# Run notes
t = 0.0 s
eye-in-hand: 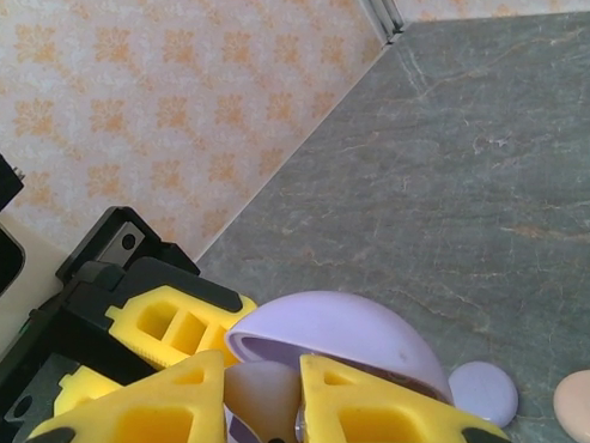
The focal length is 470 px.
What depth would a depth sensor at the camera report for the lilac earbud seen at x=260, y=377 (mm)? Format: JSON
{"answer_mm": 91}

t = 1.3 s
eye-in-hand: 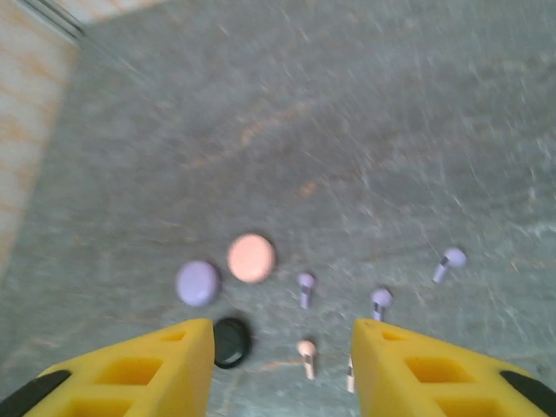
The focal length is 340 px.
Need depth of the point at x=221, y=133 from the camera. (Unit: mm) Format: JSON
{"answer_mm": 438}

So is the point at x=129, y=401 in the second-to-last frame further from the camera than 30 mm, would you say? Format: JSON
{"answer": true}

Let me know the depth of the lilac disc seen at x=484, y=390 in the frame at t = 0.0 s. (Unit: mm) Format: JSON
{"answer_mm": 348}

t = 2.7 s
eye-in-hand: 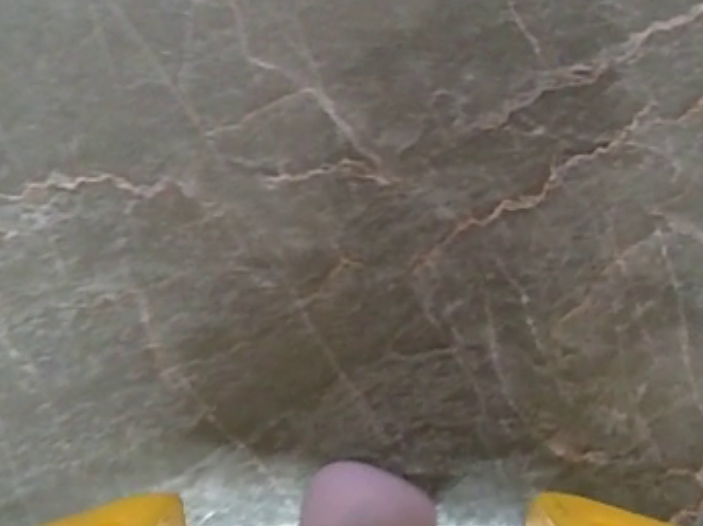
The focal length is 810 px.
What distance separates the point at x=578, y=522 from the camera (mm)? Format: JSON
{"answer_mm": 82}

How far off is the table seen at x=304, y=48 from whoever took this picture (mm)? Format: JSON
{"answer_mm": 96}

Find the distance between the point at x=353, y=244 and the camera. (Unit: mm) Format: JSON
{"answer_mm": 100}

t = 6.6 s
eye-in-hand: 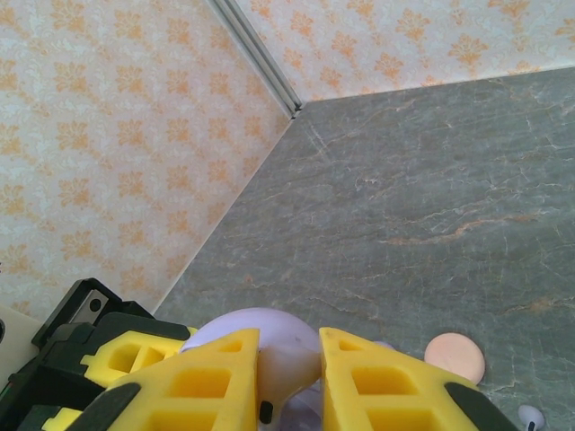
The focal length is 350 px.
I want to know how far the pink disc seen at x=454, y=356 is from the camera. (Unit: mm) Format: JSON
{"answer_mm": 308}

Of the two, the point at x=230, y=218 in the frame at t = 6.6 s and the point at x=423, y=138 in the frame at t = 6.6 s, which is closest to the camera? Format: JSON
{"answer": "point at x=423, y=138 in the frame at t = 6.6 s"}

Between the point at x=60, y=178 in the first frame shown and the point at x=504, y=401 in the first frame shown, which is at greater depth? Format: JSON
{"answer": "point at x=60, y=178 in the first frame shown"}

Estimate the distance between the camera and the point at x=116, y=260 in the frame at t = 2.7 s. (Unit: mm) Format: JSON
{"answer_mm": 105}

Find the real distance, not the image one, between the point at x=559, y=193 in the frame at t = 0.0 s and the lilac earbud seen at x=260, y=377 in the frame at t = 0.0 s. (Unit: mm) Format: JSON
{"answer_mm": 429}

